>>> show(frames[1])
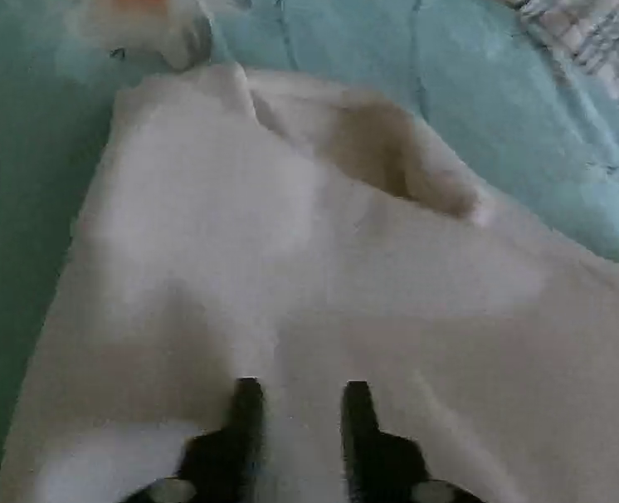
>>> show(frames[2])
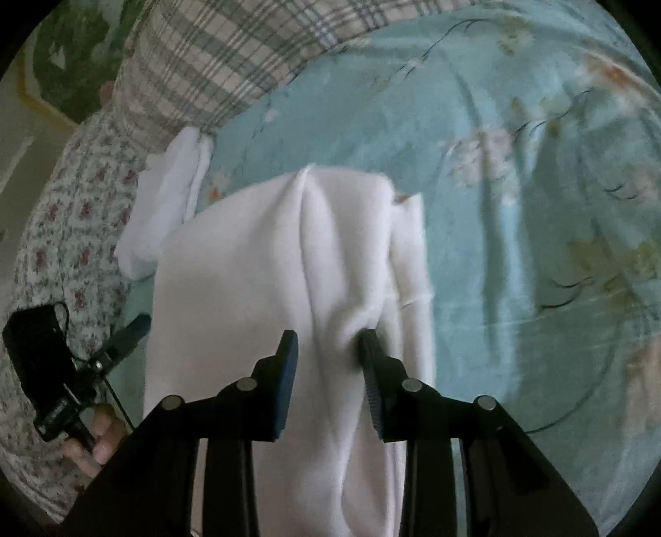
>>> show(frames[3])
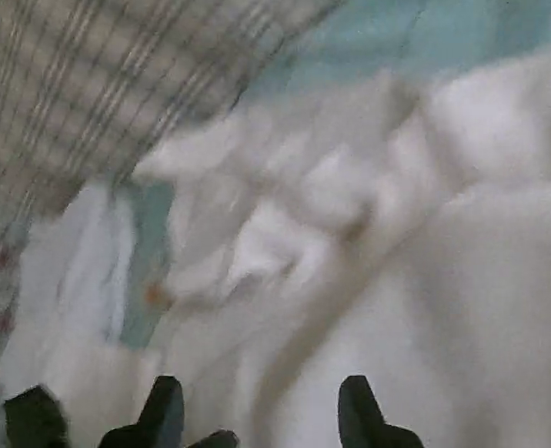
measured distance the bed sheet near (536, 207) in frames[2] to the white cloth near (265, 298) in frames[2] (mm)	186
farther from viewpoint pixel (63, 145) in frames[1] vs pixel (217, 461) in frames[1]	pixel (63, 145) in frames[1]
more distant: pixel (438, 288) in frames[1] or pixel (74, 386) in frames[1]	pixel (438, 288) in frames[1]
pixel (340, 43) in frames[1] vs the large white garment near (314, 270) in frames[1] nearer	large white garment near (314, 270) in frames[1]
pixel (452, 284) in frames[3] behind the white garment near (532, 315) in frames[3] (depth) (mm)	40
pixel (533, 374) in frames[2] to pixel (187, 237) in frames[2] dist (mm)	262
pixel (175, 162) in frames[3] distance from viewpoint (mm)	502
